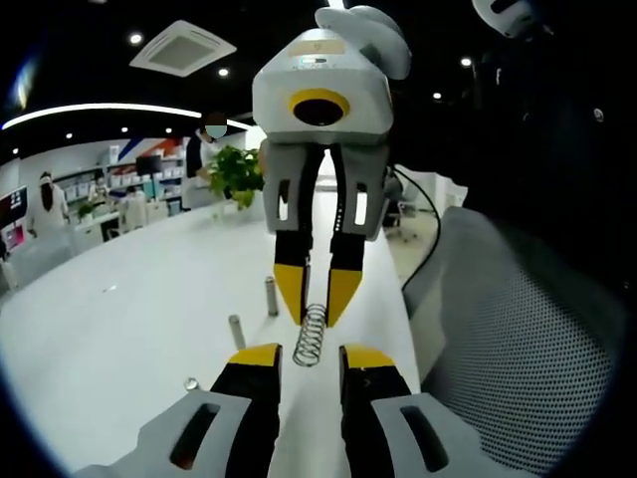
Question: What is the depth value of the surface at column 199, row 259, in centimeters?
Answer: I'd estimate 47.5 centimeters.

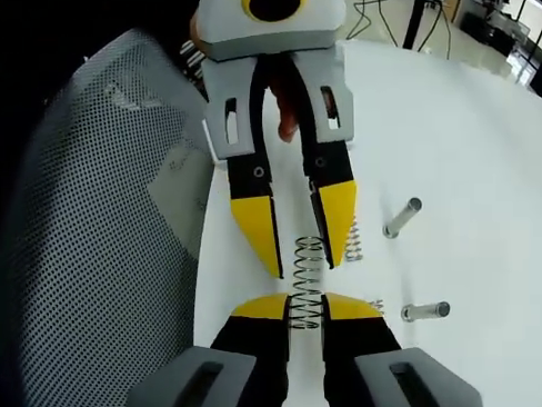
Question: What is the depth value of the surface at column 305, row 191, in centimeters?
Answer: I'd estimate 23.7 centimeters.

